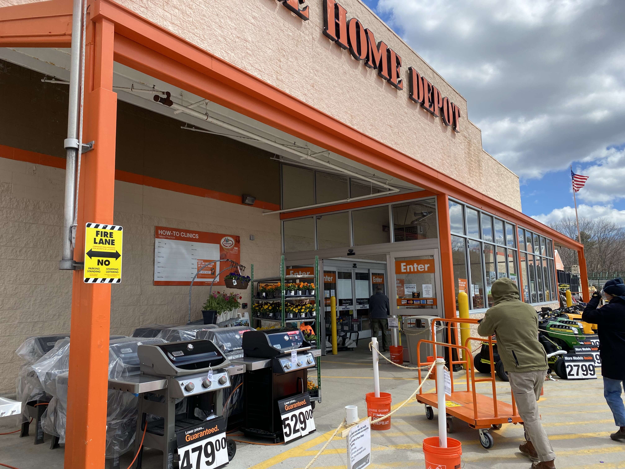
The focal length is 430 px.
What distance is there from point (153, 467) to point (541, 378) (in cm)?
364

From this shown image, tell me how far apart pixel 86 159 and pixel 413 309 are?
290 inches

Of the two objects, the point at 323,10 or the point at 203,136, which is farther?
the point at 203,136

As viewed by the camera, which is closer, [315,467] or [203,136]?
[315,467]

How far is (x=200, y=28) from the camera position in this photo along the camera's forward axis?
15.3 ft

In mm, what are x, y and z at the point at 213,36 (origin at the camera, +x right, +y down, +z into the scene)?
(-1112, -2226, 4805)

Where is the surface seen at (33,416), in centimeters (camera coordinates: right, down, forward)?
(-300, 195, 461)

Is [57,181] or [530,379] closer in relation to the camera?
[530,379]

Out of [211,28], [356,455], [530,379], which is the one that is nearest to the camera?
[356,455]

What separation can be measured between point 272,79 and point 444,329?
5.88 meters

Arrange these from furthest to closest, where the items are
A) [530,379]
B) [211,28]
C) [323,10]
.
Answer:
[323,10]
[211,28]
[530,379]

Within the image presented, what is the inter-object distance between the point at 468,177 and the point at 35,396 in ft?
35.1

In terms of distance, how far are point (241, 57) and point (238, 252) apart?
217 inches

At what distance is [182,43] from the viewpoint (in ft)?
13.9

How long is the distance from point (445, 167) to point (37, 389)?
29.7 ft

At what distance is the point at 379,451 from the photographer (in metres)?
4.28

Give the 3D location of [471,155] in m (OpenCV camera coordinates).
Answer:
(4.54, -2.25, 12.19)

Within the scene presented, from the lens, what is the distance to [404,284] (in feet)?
30.7

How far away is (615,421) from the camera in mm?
4602

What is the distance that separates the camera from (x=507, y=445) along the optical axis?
4.38 m

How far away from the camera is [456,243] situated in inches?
381

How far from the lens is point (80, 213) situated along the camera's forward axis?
3336mm

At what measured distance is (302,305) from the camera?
25.5 feet
